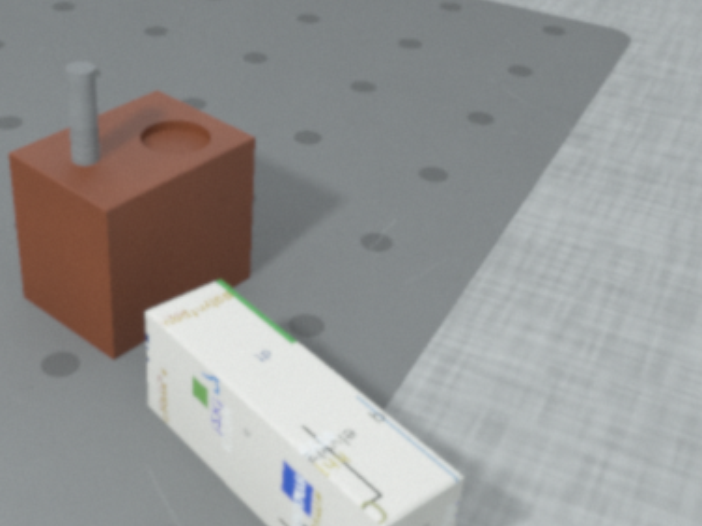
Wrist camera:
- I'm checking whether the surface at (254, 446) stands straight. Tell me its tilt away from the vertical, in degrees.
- 0 deg.
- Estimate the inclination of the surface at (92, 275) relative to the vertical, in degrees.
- 0 deg.
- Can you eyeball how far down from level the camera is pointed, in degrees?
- 35 deg.
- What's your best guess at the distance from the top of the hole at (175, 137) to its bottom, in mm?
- 3 millimeters.
